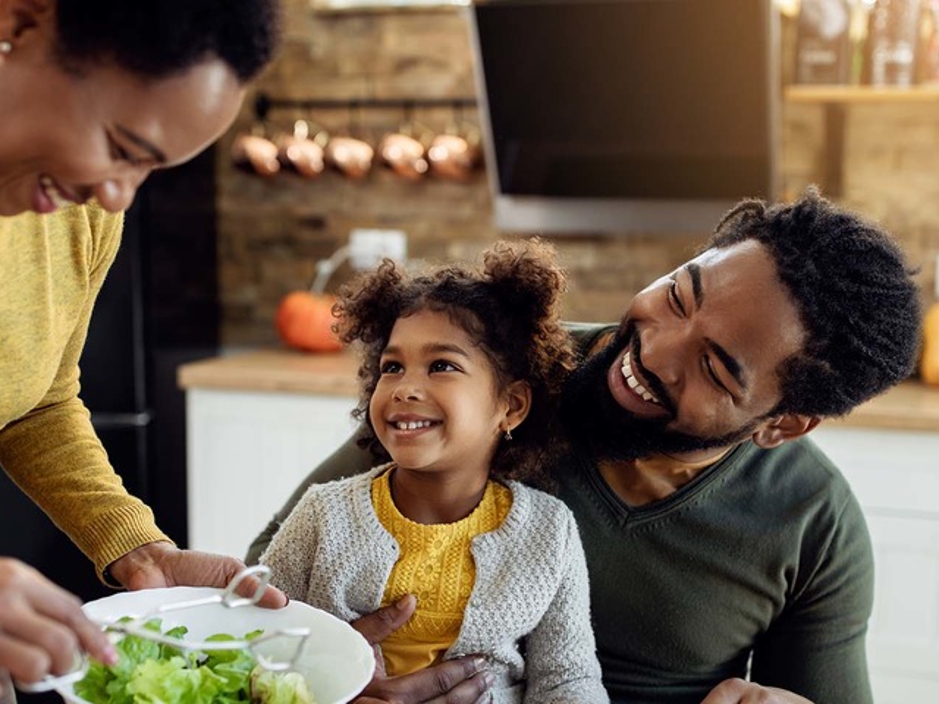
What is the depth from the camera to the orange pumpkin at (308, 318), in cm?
309.4
